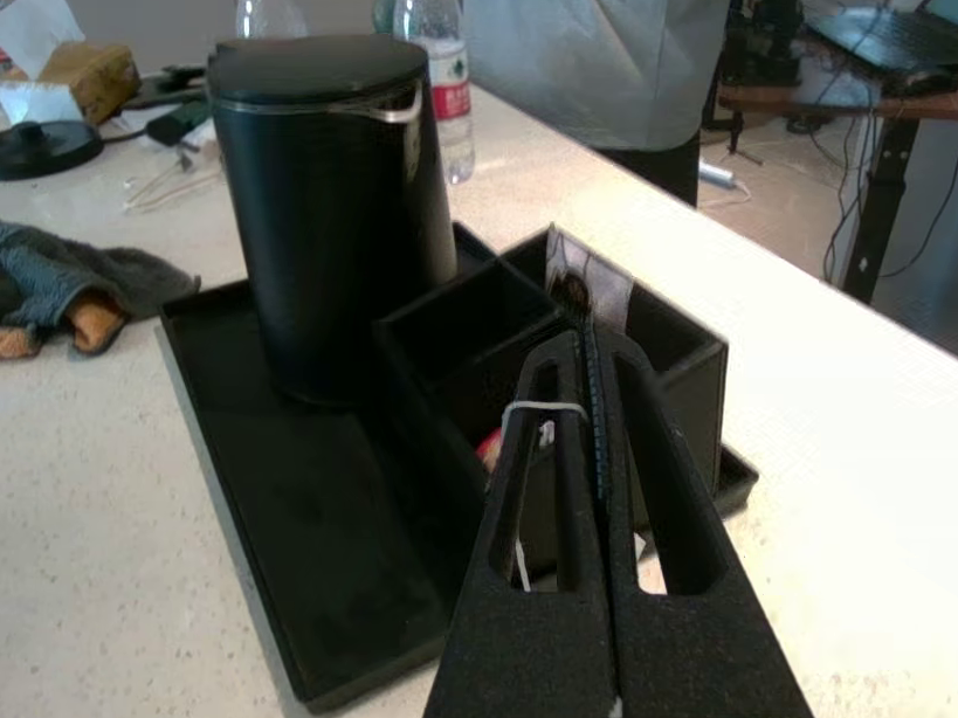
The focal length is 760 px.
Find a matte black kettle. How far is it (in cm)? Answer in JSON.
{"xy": [324, 118], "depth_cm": 36.3}
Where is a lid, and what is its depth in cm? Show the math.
Location: (324, 68)
Endpoints: (207, 76), (425, 64)
Span in the image = sqrt((425 - 207)^2 + (76 - 64)^2) = 218 px
True span: about 11.2 cm
Depth = focal length * true span / span in the image = 760 * 11.2 / 218 = 39.0 cm
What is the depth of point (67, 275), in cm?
53.5
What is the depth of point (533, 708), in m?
0.067
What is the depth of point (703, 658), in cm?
7.2
